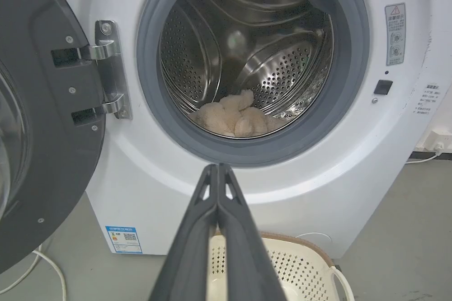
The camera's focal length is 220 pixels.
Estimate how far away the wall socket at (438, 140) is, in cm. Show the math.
Actual size ~ 10.9 cm
Opposite edges: (425, 139), (451, 141)
Apparent size = sqrt((451 - 425)**2 + (141 - 139)**2) = 26 px
Distance = focal length * actual size / apparent size = 220 * 10.9 / 26 = 92.2 cm
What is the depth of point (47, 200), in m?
0.30
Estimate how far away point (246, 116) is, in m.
0.55
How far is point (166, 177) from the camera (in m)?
0.43
